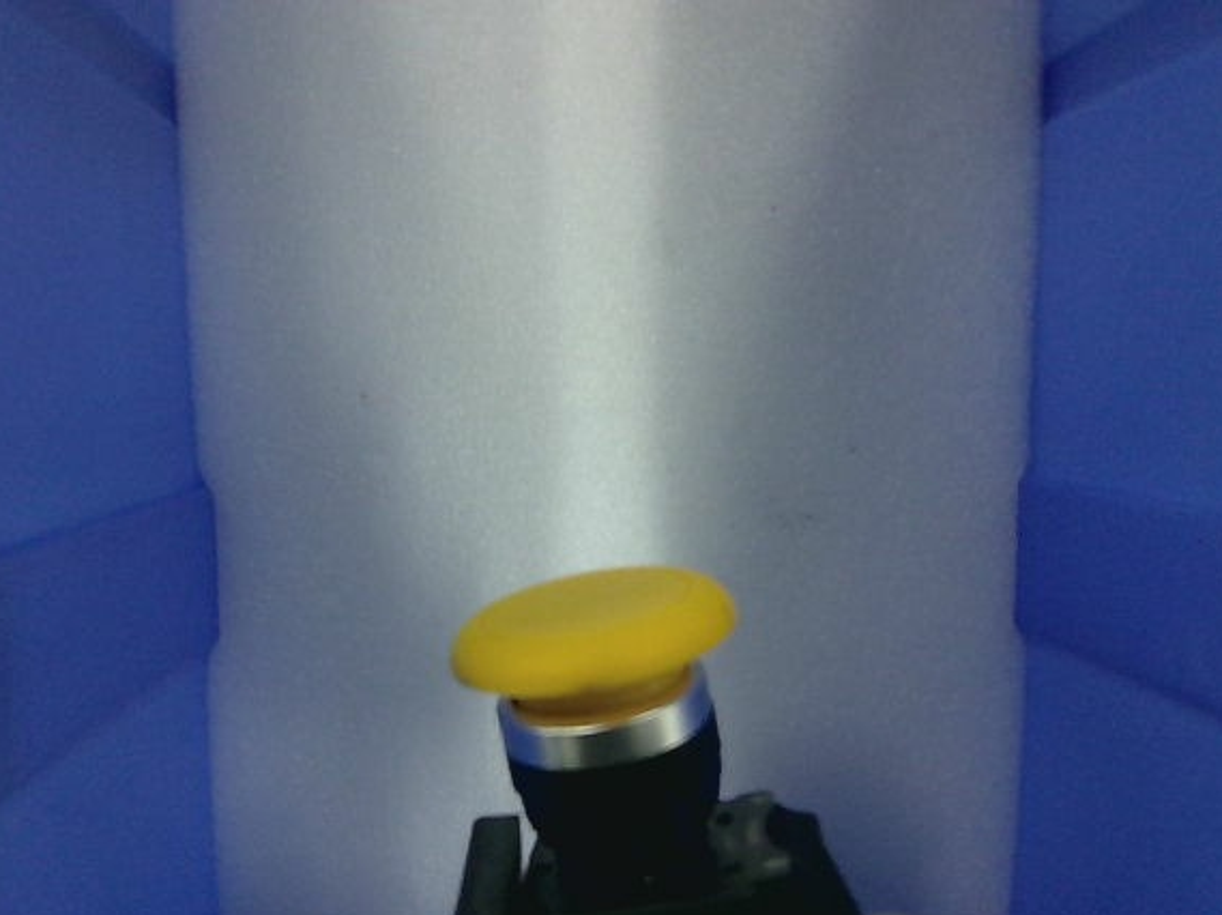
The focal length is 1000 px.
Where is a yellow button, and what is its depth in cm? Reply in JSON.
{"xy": [593, 638], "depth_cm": 13.6}
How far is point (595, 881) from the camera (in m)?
0.132
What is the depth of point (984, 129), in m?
0.205
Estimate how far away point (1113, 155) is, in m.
0.182
